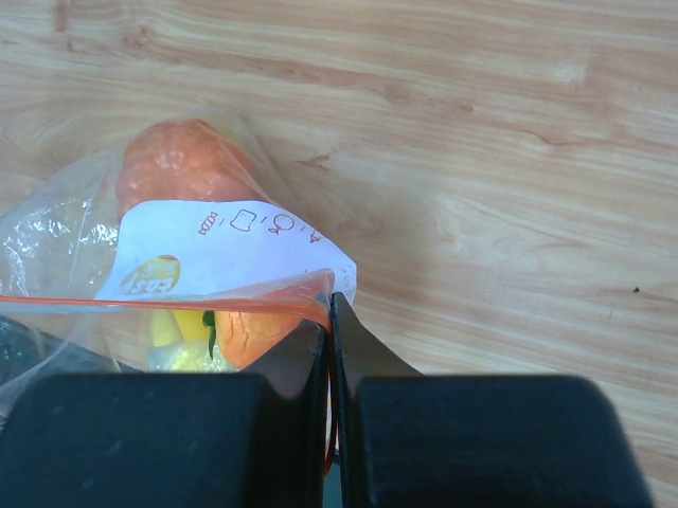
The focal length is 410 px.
From the viewpoint of this photo, pixel (556, 346) is 26.3 cm away.
In camera coordinates, pixel (119, 113) has a depth of 34.9 cm.
From the camera's viewpoint, the farther of pixel (605, 72) and pixel (164, 222) is pixel (605, 72).
The distance of pixel (119, 113) from pixel (602, 182) is about 37.4 cm.
